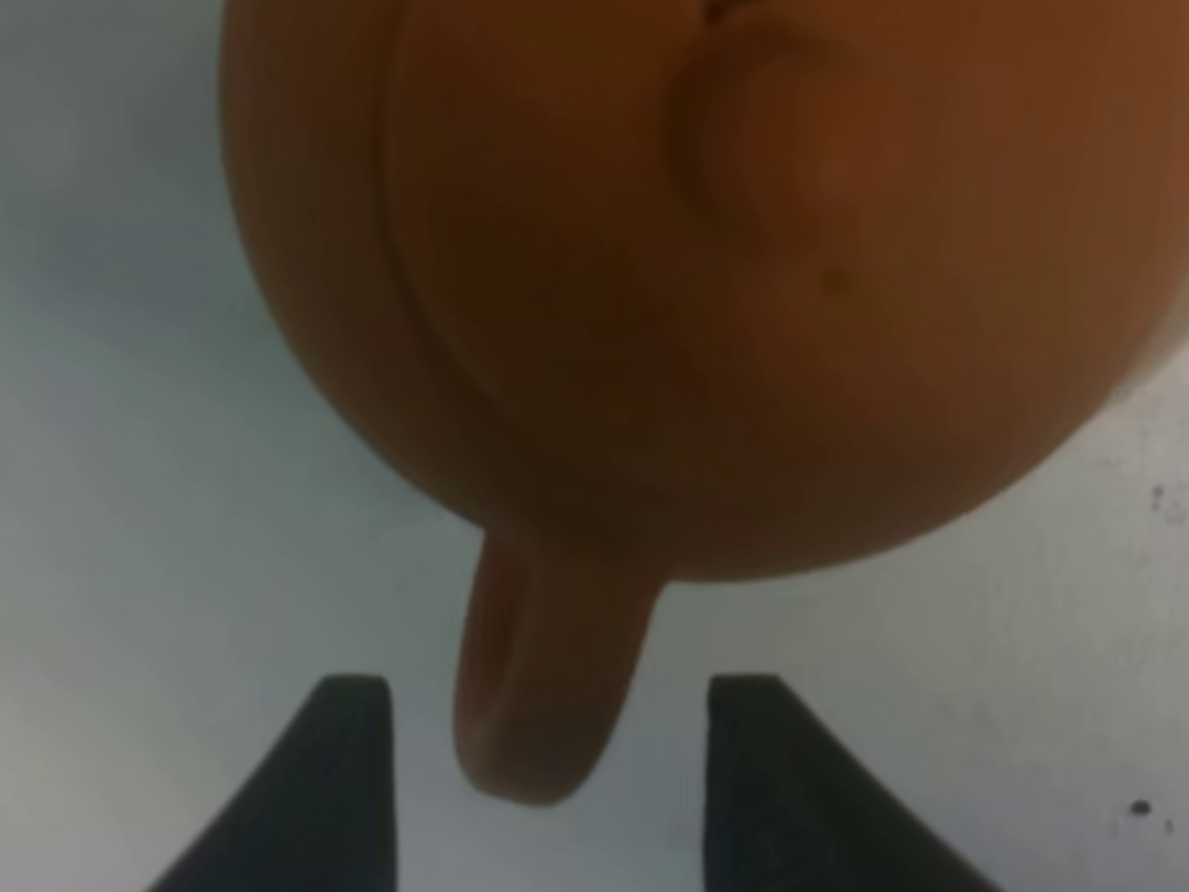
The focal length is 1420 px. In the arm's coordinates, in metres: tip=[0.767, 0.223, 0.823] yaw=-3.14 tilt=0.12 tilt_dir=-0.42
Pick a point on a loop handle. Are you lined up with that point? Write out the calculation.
Loop handle: pixel (535, 693)
Going straight down, the gripper lands at: (570, 673)
Error right in the picture ≈ -0.003 m
Error up in the picture ≈ -0.002 m
Picture right, in the arm's axes = (cos(yaw), sin(yaw)) = (cos(-3.14), sin(-3.14)) = (-1.000, -0.002)
Picture up, in the arm's axes = (-sin(yaw), cos(yaw)) = (0.002, -1.000)
Move = error right × picture right + error up × picture up = -0.003 × (-1.000, -0.002) + (-0.002) × (0.002, -1.000) = (0.003, 0.002) m
Target = tip + move = (0.767, 0.223) + (0.003, 0.002) = (0.770, 0.225) m
Length of the move = √(0.003² + 0.002²) = 0.004 m
Lined up (within 0.02 m)? 0.004 < 0.02, so yes
